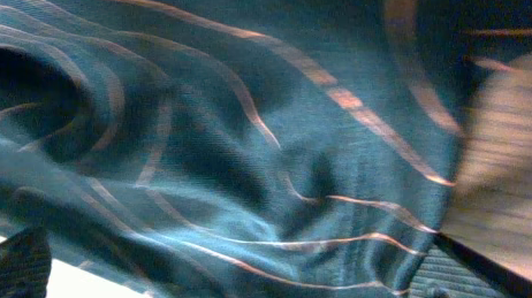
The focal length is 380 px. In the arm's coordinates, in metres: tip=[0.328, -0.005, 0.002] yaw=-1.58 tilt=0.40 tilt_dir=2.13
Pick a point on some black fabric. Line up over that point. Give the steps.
Black fabric: pixel (144, 90)
Spot straight below the gripper: (237, 221)
Error right in the picture ~ -0.024 m
Error up in the picture ~ 0.036 m
Picture right, in the arm's axes = (cos(yaw), sin(yaw)) = (cos(-1.58), sin(-1.58)) = (-0.009, -1.000)
Picture up, in the arm's axes = (-sin(yaw), cos(yaw)) = (1.000, -0.009)
Move = error right * picture right + error up * picture up = -0.024 * (-0.009, -1.000) + 0.036 * (1.000, -0.009) = (0.036, 0.024) m
Target = tip + move = (0.328, -0.005) + (0.036, 0.024) = (0.364, 0.019) m
Distance to move = sqrt(0.036**2 + 0.024**2) = 0.043 m
Already lined up (within 0.02 m)? 0.043 >= 0.02, so no
